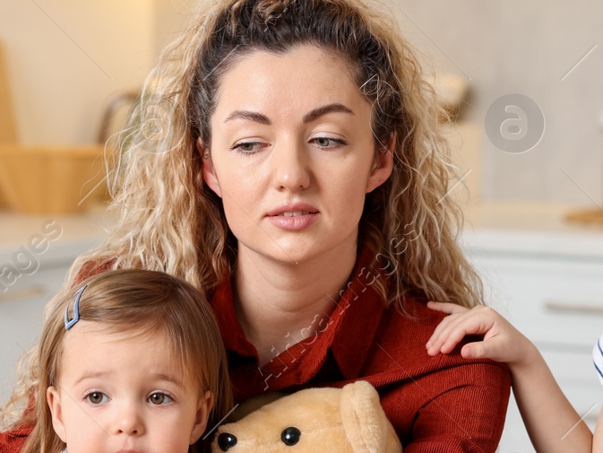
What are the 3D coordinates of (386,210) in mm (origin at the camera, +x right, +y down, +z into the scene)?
(90, -17, 1589)

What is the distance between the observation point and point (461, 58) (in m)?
3.84

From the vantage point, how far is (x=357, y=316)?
1.50 m

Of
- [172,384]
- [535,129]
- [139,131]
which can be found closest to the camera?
[172,384]

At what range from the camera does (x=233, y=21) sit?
1.53 m

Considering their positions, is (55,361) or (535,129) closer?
(55,361)

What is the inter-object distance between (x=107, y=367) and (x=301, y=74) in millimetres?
346

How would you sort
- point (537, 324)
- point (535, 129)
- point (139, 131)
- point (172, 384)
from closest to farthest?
point (172, 384)
point (139, 131)
point (537, 324)
point (535, 129)

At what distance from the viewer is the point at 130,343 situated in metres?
1.34

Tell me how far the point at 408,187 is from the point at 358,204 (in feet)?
0.41

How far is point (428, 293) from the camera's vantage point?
158 centimetres

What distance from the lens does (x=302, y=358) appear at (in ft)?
4.90

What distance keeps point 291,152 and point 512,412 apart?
2.14 metres

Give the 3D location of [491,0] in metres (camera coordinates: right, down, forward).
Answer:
(0.48, -0.57, 3.80)

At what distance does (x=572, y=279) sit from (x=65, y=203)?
124cm

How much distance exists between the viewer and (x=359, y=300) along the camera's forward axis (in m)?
1.51

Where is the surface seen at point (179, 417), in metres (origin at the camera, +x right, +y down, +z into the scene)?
(-0.11, 0.17, 1.33)

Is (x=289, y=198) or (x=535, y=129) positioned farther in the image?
(x=535, y=129)

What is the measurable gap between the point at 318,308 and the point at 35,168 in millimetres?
2128

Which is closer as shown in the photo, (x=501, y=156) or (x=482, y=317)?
(x=482, y=317)

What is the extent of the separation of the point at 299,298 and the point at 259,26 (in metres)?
0.28

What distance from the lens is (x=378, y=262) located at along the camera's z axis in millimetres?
1578

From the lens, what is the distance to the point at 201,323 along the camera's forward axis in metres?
1.38
